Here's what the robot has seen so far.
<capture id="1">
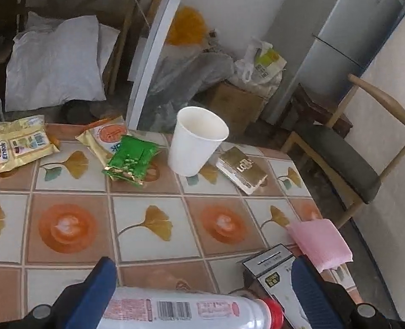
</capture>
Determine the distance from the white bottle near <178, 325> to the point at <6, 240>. It comes to 0.20 metres.
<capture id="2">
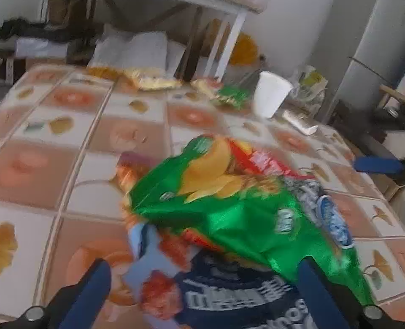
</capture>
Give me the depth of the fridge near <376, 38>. Approximately 1.42 metres.
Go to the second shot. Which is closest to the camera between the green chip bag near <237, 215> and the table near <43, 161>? Should be the green chip bag.
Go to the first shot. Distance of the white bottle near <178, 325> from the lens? About 0.16 metres.
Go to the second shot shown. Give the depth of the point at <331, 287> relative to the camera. About 0.08 metres.
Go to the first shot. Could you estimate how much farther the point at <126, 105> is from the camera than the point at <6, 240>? Around 1.19 metres, I think.
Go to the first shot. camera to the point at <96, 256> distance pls Around 0.24 metres.
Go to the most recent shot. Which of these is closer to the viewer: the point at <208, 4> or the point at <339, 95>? Going with the point at <208, 4>.
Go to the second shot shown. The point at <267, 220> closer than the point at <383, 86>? Yep.
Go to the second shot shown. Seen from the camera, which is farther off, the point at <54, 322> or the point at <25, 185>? The point at <25, 185>.
